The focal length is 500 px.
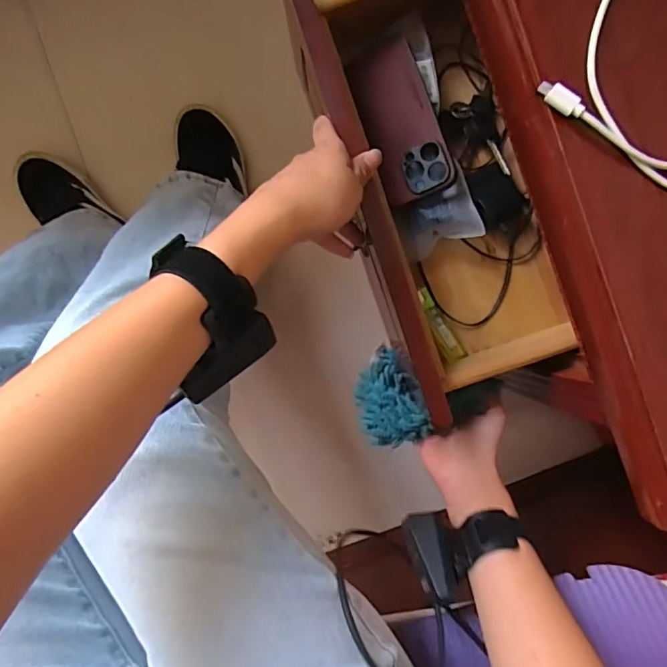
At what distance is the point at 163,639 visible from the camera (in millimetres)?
306

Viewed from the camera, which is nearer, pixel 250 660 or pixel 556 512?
pixel 250 660

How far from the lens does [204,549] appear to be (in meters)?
0.307

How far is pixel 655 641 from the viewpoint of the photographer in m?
0.421

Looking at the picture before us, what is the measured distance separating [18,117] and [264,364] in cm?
62.8

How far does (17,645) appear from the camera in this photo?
1.008 ft

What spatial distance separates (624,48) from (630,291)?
134mm

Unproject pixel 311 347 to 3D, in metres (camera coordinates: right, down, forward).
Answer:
(-0.038, 0.023, 0.848)

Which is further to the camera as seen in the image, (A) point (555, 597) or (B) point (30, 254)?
(B) point (30, 254)

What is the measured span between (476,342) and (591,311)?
0.222m

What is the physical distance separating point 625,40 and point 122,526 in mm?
405

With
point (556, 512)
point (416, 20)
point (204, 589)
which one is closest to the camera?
point (204, 589)

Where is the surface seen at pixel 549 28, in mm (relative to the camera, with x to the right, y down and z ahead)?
(118, -167, 272)

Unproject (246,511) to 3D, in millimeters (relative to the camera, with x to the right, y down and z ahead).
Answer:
(-57, 117, 327)

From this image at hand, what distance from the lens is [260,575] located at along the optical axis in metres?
0.312

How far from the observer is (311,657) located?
300mm

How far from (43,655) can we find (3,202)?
80.4cm

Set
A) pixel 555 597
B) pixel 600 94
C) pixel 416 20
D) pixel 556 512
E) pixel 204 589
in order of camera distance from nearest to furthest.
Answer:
1. pixel 600 94
2. pixel 204 589
3. pixel 555 597
4. pixel 416 20
5. pixel 556 512

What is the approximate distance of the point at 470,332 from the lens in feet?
1.675

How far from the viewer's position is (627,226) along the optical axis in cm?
27.7

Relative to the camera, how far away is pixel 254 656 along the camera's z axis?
0.967 ft

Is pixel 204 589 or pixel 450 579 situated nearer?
pixel 204 589

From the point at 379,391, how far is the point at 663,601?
0.305 meters
